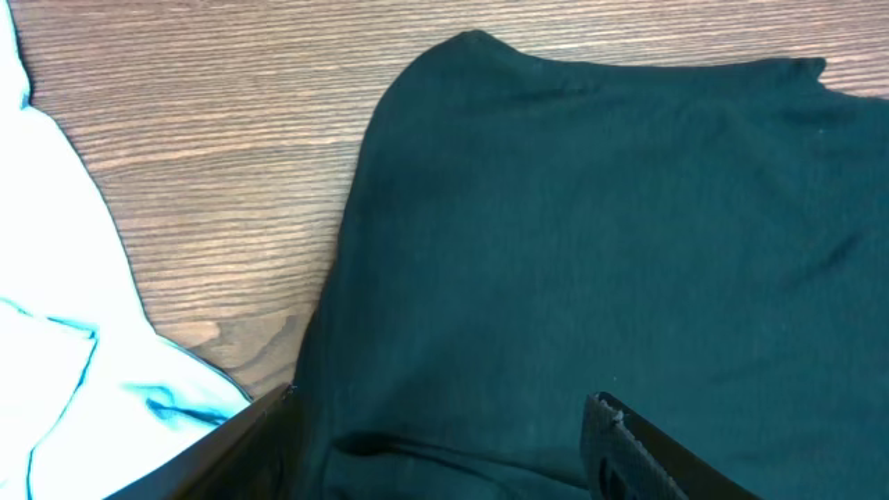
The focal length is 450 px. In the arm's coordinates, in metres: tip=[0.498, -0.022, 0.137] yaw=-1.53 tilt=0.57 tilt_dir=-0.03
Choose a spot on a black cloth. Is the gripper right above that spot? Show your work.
Black cloth: pixel (616, 229)
Where the gripper would land: (431, 346)
Offset right in the image ~ 0.099 m
Offset up in the image ~ 0.062 m
Image right, in the arm's axes = (cos(yaw), sin(yaw)) = (cos(-1.53), sin(-1.53)) = (0.041, -0.999)
Image up, in the arm's axes = (-sin(yaw), cos(yaw)) = (0.999, 0.041)
Move = offset right * image right + offset up * image up = 0.099 * (0.041, -0.999) + 0.062 * (0.999, 0.041) = (0.066, -0.096) m
New position = tip + move = (0.498, -0.022) + (0.066, -0.096) = (0.564, -0.118) m
Distance to move = sqrt(0.066**2 + (-0.096)**2) = 0.116 m
Lined up (within 0.02 m)? 0.116 >= 0.02, so no
